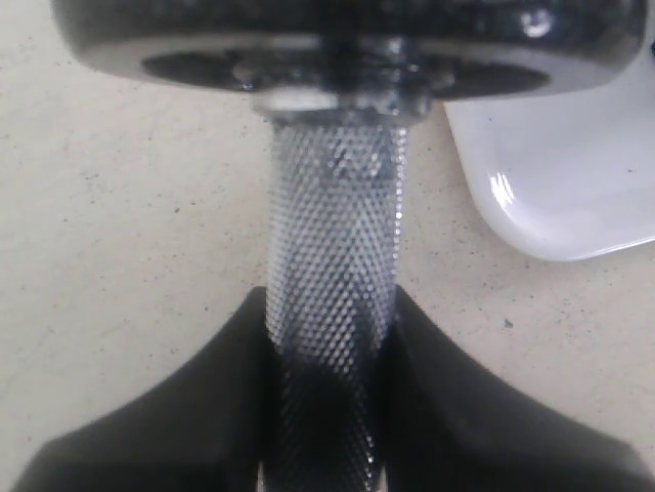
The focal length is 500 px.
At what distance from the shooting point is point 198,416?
0.07 meters

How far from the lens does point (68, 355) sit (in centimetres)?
16.6

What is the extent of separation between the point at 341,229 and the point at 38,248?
130mm

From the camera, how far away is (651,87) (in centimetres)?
20.7

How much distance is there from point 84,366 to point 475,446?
0.14m

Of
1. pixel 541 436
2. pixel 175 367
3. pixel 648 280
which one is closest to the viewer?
pixel 541 436

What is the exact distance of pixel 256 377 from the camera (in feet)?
0.29

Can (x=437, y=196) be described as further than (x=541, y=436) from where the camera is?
Yes

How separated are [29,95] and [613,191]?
221mm

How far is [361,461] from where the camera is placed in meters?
0.10

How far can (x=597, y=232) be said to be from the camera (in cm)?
19.1

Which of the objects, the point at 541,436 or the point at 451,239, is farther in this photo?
the point at 451,239

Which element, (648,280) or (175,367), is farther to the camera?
(648,280)

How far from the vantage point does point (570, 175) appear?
0.647 feet

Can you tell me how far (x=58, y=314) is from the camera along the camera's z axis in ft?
0.55

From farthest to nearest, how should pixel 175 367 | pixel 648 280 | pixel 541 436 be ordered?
pixel 648 280, pixel 175 367, pixel 541 436

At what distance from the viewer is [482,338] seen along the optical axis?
179 mm

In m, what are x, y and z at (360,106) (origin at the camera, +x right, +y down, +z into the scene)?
(0.006, -0.019, 0.082)

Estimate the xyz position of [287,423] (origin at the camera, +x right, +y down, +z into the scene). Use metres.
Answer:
(-0.007, 0.038, 0.096)

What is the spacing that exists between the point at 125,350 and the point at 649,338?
0.19 meters

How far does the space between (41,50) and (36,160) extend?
42 millimetres

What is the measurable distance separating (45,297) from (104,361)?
0.03 metres

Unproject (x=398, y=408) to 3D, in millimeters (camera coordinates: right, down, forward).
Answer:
(13, 33, 91)
